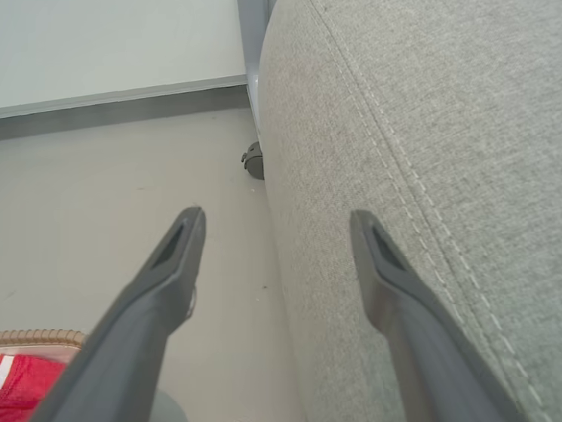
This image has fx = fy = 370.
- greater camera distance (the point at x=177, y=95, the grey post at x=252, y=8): the point at x=177, y=95
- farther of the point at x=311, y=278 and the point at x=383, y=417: the point at x=311, y=278
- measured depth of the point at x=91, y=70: 0.593 m
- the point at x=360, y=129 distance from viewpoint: 0.172 m
